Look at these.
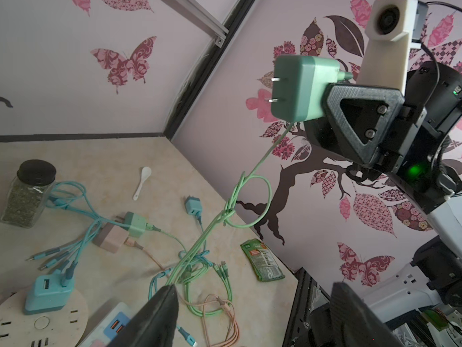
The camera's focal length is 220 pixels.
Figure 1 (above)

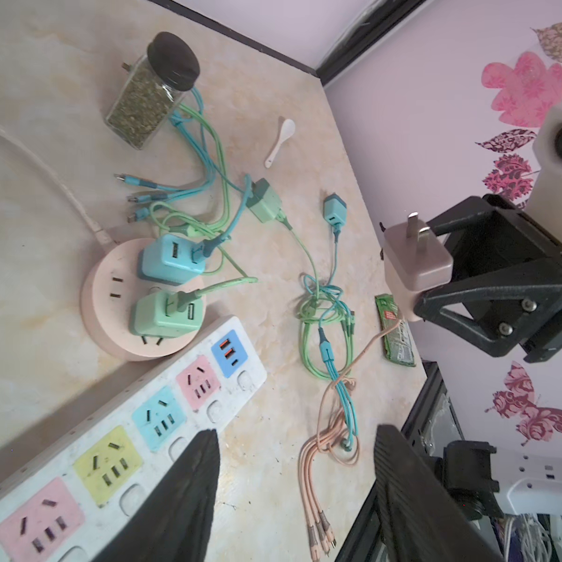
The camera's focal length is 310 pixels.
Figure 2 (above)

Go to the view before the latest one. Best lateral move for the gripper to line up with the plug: left.
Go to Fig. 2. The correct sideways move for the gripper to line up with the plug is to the right.
